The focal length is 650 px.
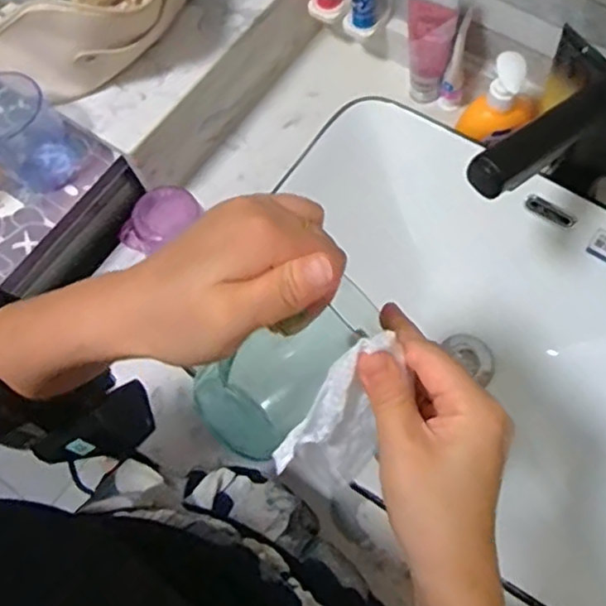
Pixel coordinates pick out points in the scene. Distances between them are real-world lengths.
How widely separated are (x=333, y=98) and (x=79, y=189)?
280mm

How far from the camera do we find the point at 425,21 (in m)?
0.579

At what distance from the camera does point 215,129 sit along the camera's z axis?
66.6cm

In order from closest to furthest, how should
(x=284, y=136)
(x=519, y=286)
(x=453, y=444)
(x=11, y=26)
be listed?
(x=453, y=444) < (x=11, y=26) < (x=519, y=286) < (x=284, y=136)

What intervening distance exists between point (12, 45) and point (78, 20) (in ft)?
0.232

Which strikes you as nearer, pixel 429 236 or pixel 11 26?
pixel 11 26

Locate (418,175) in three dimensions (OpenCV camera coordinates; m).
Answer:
(0.113, -0.125, 0.613)

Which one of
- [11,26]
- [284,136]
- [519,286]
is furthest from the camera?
[284,136]

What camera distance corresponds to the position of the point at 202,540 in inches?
16.31

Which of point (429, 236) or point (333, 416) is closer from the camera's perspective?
point (333, 416)

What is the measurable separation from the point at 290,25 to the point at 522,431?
475mm

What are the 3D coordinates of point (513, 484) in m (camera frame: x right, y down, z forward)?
(0.186, 0.158, 0.568)

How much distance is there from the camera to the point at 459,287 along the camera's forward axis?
2.093 feet

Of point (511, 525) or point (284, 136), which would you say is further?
point (284, 136)

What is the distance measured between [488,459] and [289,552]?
21.8 cm

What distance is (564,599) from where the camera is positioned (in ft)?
1.599

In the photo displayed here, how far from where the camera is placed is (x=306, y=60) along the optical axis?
70.8 cm

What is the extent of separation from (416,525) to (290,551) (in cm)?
19.9

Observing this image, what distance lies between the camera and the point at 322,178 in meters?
0.617

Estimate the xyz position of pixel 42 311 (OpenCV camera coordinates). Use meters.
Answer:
(-0.118, 0.003, 0.312)

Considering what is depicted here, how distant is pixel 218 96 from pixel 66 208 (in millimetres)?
177

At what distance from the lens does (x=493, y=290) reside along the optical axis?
62.9 cm

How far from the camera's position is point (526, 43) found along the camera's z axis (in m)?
0.580
